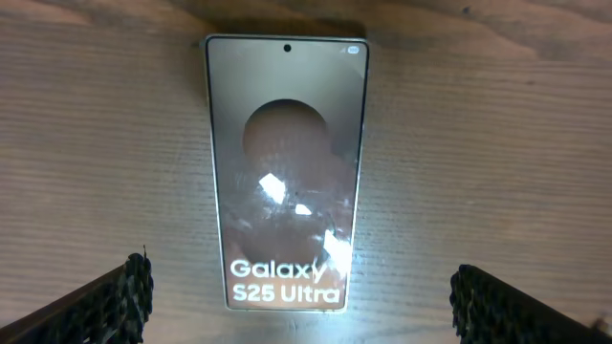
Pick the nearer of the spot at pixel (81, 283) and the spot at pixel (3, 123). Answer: The spot at pixel (3, 123).
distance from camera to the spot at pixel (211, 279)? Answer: 7.9 inches.
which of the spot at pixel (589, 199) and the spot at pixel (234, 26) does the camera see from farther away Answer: The spot at pixel (589, 199).
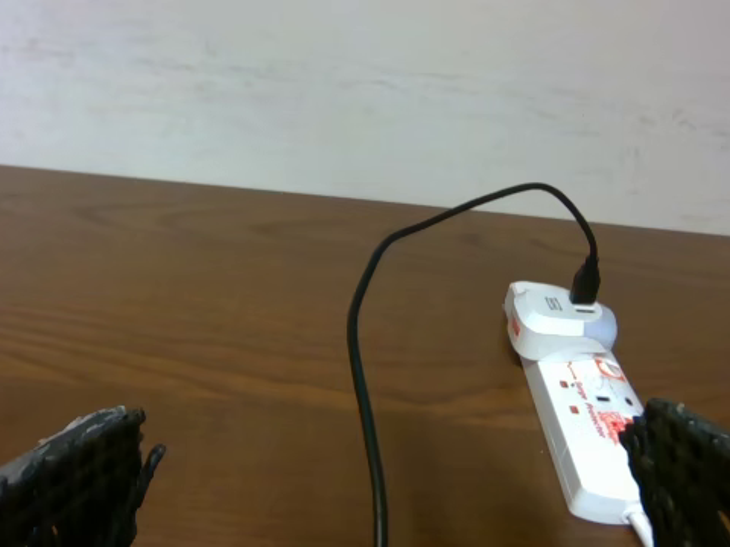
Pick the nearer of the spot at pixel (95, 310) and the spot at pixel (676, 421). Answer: The spot at pixel (676, 421).
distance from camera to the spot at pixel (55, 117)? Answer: 23.4 inches.
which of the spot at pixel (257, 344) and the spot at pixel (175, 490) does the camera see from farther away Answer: The spot at pixel (257, 344).
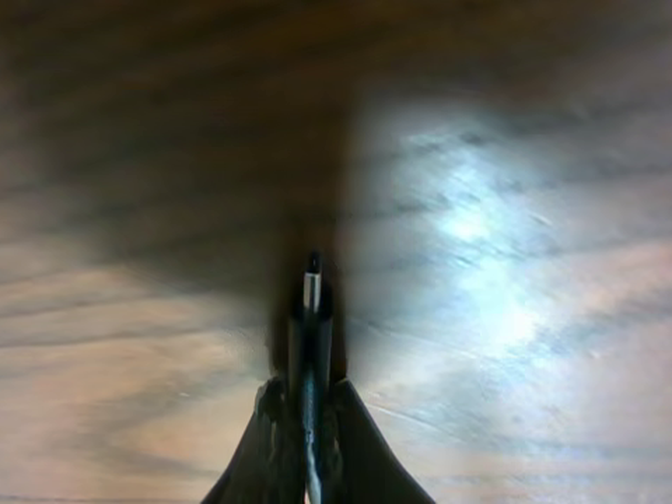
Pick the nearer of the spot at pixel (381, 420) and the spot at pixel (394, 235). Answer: The spot at pixel (394, 235).
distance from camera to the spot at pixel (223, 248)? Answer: 2.8 inches.
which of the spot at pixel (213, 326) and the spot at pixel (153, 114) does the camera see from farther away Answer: The spot at pixel (213, 326).
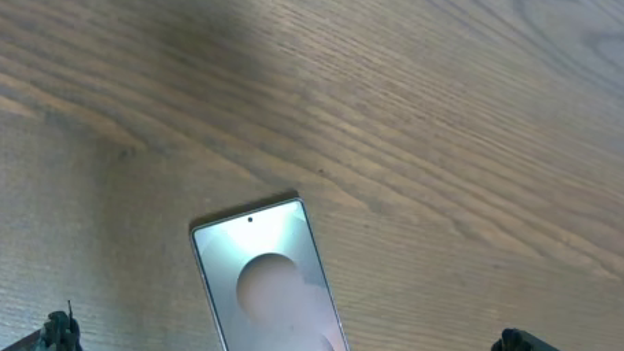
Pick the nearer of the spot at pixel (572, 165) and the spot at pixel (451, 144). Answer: The spot at pixel (451, 144).
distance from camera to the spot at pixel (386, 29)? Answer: 14.7 inches.
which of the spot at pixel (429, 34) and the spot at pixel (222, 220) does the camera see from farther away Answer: The spot at pixel (429, 34).
